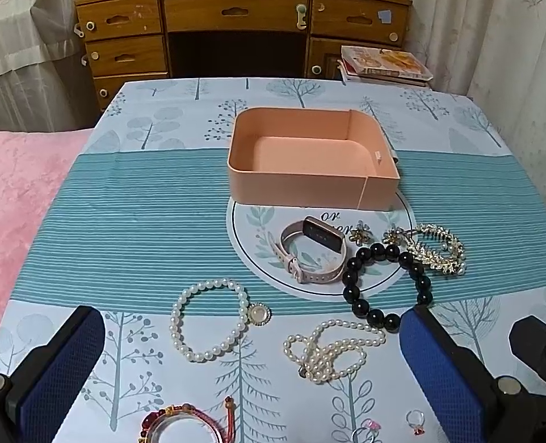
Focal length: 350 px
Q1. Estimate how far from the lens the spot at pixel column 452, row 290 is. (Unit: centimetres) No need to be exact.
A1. That's 31 cm.

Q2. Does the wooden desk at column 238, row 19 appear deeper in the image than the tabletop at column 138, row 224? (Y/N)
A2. Y

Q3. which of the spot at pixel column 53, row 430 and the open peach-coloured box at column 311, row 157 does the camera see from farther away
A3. The open peach-coloured box at column 311, row 157 is farther.

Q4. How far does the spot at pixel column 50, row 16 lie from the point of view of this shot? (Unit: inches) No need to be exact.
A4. Approximately 37 in.

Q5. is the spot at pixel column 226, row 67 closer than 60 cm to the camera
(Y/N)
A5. N

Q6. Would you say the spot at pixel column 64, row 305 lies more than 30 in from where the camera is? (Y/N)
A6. N

